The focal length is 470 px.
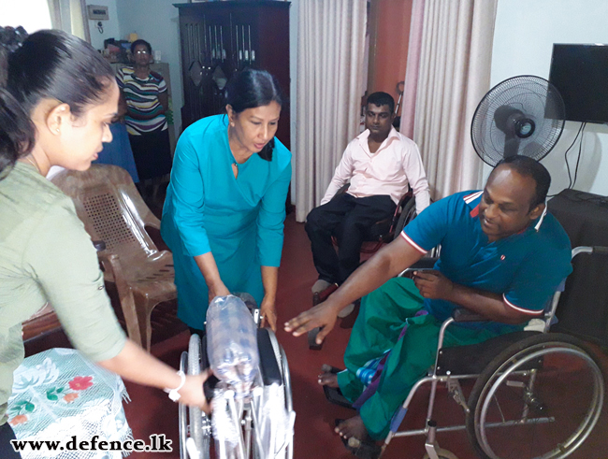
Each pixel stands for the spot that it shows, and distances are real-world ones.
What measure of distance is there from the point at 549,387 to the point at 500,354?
0.93 metres

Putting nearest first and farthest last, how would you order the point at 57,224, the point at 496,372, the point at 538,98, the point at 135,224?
the point at 57,224 < the point at 496,372 < the point at 538,98 < the point at 135,224

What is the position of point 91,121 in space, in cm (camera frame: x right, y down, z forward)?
(-36, -18, 79)

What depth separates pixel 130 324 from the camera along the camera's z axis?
86.4 inches

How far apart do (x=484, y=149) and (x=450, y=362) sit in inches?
49.0

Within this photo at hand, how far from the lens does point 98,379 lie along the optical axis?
146 centimetres

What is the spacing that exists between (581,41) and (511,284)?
1.72m

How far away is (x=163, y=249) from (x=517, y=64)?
272 cm

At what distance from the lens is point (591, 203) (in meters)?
2.39

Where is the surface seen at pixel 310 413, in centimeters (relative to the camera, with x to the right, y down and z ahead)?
(3, 78, 198)

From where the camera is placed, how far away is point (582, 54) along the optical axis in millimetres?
2389

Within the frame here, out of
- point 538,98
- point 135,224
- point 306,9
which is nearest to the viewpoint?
point 538,98

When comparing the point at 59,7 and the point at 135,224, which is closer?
the point at 135,224

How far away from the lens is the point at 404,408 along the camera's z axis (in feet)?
5.04

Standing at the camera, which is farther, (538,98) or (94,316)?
(538,98)

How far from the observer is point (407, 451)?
1802 millimetres

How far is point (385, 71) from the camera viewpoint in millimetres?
3895

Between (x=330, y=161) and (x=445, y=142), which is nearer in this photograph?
(x=445, y=142)

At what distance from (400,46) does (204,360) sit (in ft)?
11.0

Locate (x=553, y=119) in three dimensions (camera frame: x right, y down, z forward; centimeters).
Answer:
(113, -50, 212)

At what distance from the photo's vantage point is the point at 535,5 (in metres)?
2.67

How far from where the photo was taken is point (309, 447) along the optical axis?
71.2 inches

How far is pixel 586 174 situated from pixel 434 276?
1690 millimetres
